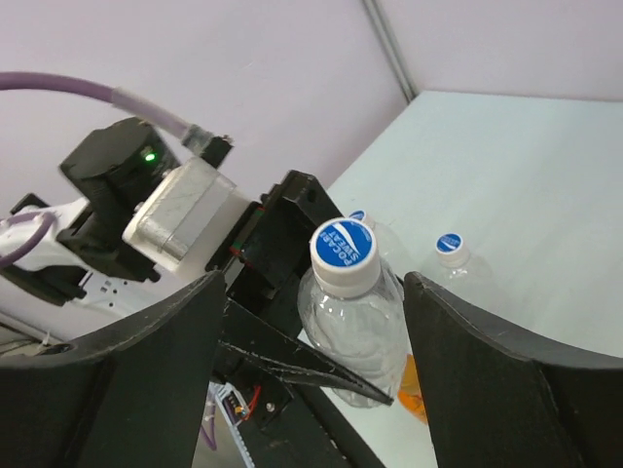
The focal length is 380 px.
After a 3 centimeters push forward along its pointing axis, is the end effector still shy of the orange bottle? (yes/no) yes
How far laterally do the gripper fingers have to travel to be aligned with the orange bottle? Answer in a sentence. The lateral shift required before the jaws line up with the orange bottle is 10.9 centimeters to the right.
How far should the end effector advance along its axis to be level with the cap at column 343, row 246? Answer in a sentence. Along the tool axis, the cap at column 343, row 246 sits beyond the tool tip by 2.0 centimeters.
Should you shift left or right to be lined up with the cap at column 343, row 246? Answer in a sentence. To reach the cap at column 343, row 246, the hand has to go right.
